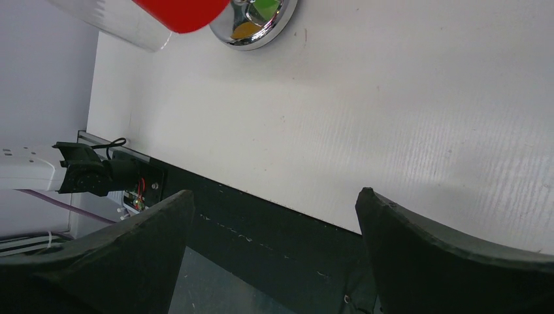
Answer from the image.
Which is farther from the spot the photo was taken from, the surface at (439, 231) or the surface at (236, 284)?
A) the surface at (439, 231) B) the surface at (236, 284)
B
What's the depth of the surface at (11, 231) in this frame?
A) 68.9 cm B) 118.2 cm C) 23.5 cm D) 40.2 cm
A
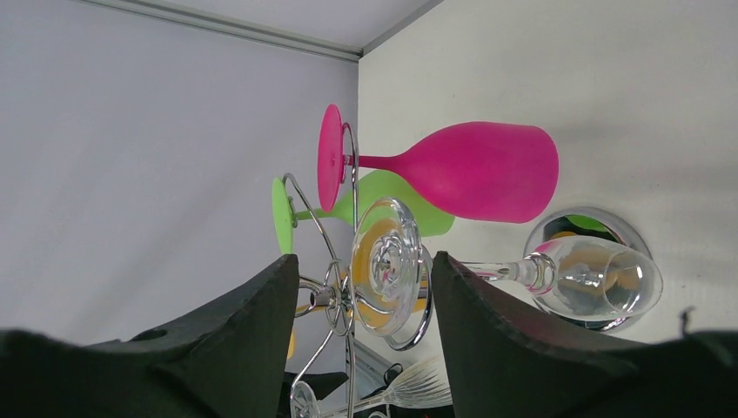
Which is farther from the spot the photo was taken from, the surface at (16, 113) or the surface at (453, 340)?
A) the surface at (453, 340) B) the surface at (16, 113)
B
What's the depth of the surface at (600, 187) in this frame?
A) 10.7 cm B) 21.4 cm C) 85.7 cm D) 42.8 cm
D
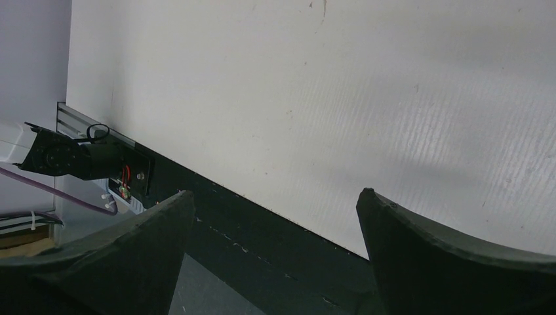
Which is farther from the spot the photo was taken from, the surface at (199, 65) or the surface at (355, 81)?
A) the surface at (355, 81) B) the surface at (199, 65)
B
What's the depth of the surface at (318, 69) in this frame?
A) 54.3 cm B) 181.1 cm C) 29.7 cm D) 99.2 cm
C
